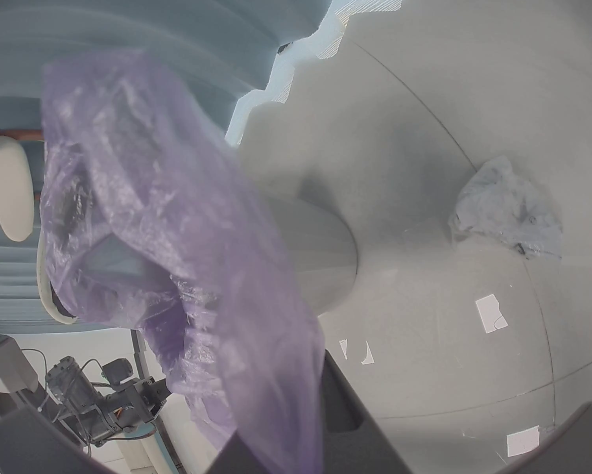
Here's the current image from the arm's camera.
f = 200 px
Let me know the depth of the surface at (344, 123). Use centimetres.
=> Estimated at 32.3 centimetres.
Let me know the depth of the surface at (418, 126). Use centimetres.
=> Estimated at 24.2 centimetres.
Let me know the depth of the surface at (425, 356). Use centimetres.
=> Estimated at 21.3 centimetres.
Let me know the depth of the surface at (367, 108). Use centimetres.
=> Estimated at 29.6 centimetres.
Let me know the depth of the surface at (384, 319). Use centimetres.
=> Estimated at 26.0 centimetres.
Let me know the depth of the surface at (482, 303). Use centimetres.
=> Estimated at 17.8 centimetres.
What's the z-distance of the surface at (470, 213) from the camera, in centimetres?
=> Looks like 15.5 centimetres.
